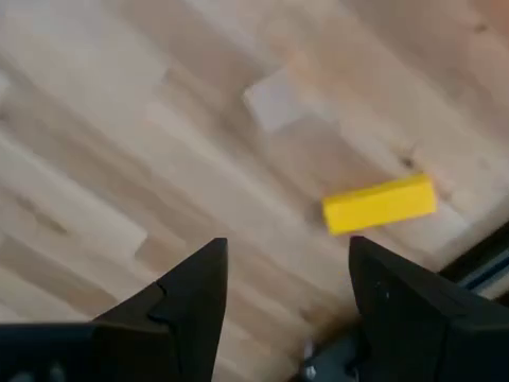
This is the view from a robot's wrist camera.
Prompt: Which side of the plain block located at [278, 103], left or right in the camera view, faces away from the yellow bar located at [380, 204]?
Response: Left.

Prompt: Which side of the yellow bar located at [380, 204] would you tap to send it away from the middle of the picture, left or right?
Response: Left.

